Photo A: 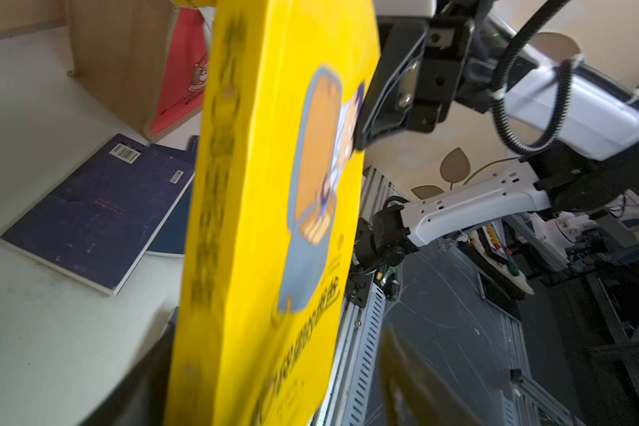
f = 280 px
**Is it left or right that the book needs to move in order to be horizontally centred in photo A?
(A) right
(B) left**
A

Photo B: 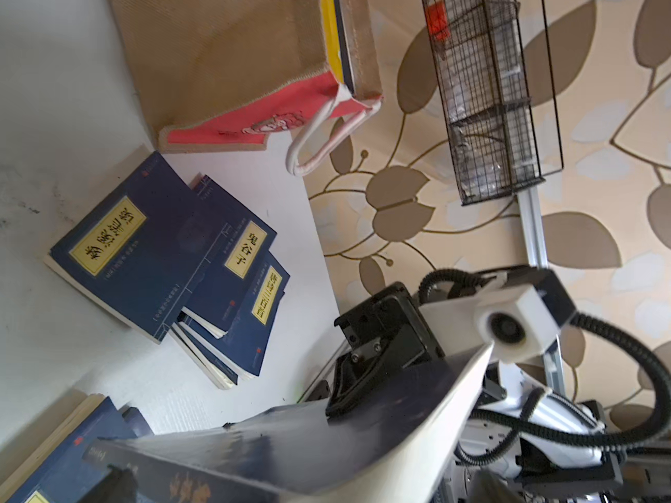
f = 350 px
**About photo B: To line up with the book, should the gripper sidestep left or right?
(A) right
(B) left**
B

